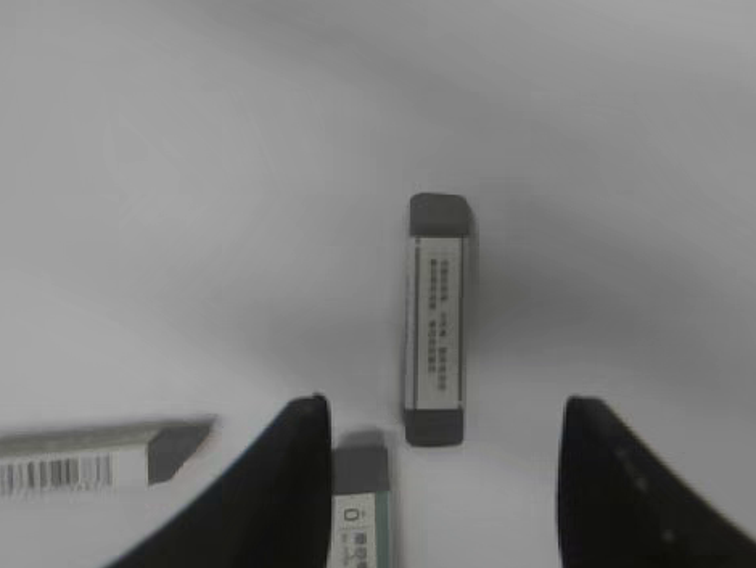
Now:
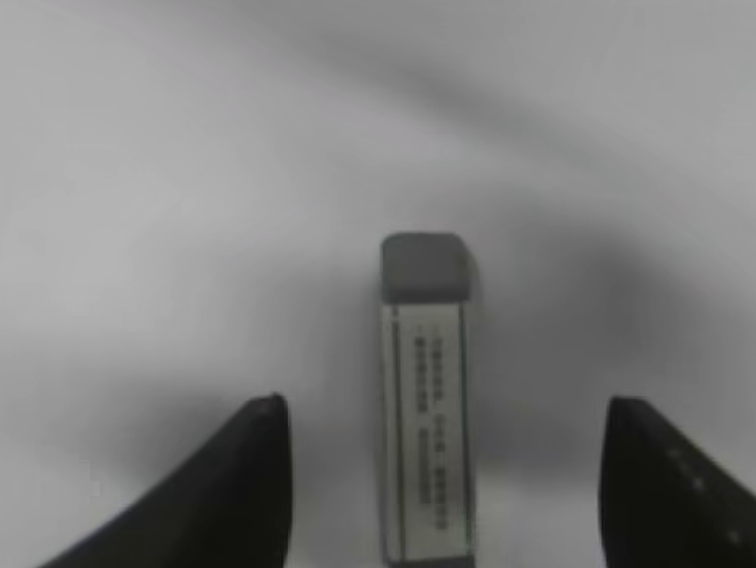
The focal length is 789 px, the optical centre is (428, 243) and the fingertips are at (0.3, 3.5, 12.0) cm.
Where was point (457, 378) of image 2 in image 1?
[457, 287]
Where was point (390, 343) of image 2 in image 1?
[413, 262]
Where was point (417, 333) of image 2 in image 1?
[432, 256]
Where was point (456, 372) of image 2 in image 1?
[457, 283]
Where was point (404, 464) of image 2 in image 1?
[418, 343]
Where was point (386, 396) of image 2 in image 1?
[409, 298]
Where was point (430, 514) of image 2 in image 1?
[434, 379]
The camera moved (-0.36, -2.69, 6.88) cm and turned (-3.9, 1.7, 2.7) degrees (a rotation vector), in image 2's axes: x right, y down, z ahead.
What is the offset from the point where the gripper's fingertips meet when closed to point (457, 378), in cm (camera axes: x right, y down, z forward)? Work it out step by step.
Match in image 1: (457, 287)
Lens distortion: small
Corrected for the turn = (457, 287) rotated by (3.9, -1.7, -2.7) degrees = (434, 232)
Disparity in y = 232 - 378 = -146 px
Pixels from centre = 232 - 243 = -11 px
Depth = (focal length * move down - pixels from centre * move ahead) / disparity = (789 * (-2.69) - (-11) * 6.88) / (-146) = (-2122.41 - (-75.68)) / (-146) = -2046.73 / (-146) = 14.0 cm
Right of the camera = (x - centre x) * depth / focal length = (457 - 428) * 14.0 / 789 = 0.5 cm
Down from the camera = (y - centre y) * depth / focal length = (378 - 243) * 14.0 / 789 = 2.4 cm
From the fingertips = (right, down, depth) - fingertips = (0.5, 2.4, 14.0) - (0.3, 3.5, 12.0) = (0.2, -1.1, 2.0) cm
Between the fingers? no
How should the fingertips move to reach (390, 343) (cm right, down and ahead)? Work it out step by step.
Match in image 1: (413, 262)
Lens distortion: small
Corrected for the turn = (413, 262) rotated by (3.9, -1.7, -2.7) degrees = (389, 210)
Disparity in y = 210 - 343 = -133 px
Pixels from centre = 210 - 243 = -33 px
Depth = (focal length * move down - pixels from centre * move ahead) / disparity = (789 * (-2.69) - (-33) * 6.88) / (-133) = (-2122.41 - (-227.04)) / (-133) = -1895.37 / (-133) = 14.3 cm
Right of the camera = (x - centre x) * depth / focal length = (390 - 428) * 14.3 / 789 = -0.7 cm
Down from the camera = (y - centre y) * depth / focal length = (343 - 243) * 14.3 / 789 = 1.8 cm
From the fingertips = (right, down, depth) - fingertips = (-0.7, 1.8, 14.3) - (0.3, 3.5, 12.0) = (-1.0, -1.7, 2.3) cm
Between the fingers? no
